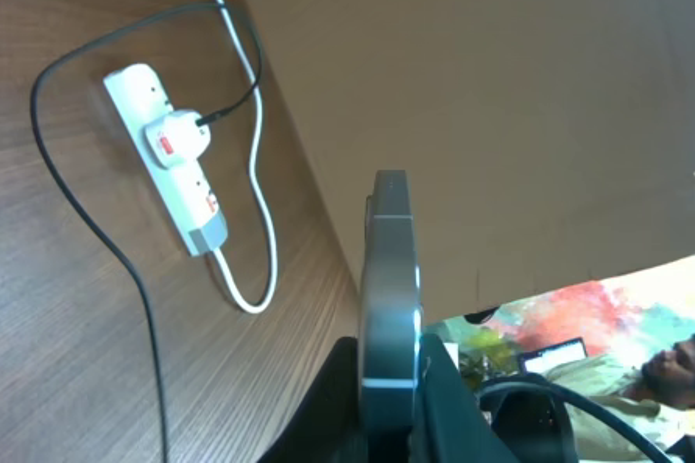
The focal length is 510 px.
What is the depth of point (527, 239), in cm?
92.7
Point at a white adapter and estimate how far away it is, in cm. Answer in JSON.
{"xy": [170, 137], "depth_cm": 47.5}
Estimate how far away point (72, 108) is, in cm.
43.2
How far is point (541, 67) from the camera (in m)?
0.82
